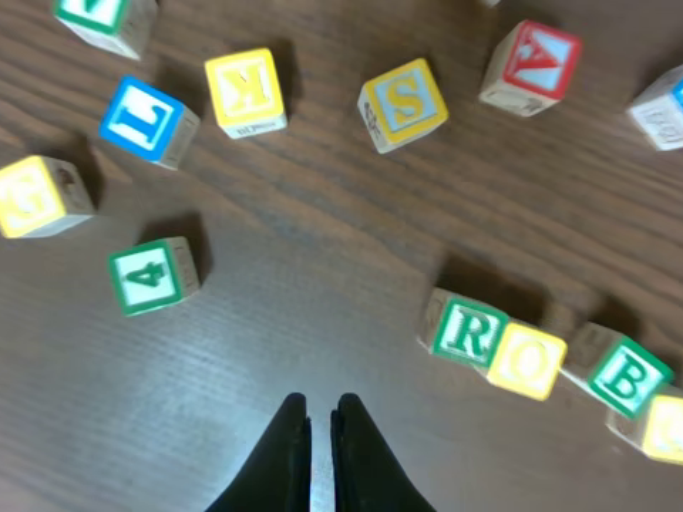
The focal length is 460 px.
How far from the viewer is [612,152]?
9.60 inches

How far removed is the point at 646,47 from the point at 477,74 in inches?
3.44

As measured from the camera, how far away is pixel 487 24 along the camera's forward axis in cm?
23.6

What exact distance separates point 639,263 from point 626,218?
2.5 cm

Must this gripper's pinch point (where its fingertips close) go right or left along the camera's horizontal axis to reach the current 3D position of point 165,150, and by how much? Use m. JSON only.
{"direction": "left", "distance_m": 0.074}

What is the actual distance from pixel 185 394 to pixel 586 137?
24.9 cm

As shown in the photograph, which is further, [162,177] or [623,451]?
[623,451]

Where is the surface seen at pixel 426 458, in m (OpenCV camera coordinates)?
(0.045, 0.109, 0.251)

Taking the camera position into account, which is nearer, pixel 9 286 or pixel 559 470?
pixel 9 286

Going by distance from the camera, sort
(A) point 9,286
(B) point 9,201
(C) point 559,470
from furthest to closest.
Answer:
(C) point 559,470 → (A) point 9,286 → (B) point 9,201

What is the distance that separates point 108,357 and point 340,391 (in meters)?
0.125

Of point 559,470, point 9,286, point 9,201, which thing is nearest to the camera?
point 9,201

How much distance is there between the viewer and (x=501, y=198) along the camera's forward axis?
24.3 cm

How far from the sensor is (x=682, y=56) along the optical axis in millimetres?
242

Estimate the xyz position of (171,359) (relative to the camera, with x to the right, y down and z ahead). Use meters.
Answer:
(-0.090, 0.055, 0.240)

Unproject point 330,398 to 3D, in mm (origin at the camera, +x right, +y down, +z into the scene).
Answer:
(-6, 76, 246)

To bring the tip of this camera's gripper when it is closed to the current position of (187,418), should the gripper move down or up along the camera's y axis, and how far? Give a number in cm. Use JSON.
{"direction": "down", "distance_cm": 5.4}

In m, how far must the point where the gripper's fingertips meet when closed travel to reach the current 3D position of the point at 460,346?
0.135

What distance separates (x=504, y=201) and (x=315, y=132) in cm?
10.4

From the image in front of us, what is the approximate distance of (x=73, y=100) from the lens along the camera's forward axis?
228mm

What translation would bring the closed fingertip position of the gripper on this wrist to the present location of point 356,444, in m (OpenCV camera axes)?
(0.008, -0.005, -0.024)

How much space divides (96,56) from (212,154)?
0.077 meters

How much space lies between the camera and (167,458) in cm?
24.4

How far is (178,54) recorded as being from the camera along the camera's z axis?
0.230 meters

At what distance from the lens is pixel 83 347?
23.7 centimetres

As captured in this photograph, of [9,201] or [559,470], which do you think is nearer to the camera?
[9,201]

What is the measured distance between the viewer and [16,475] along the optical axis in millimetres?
240
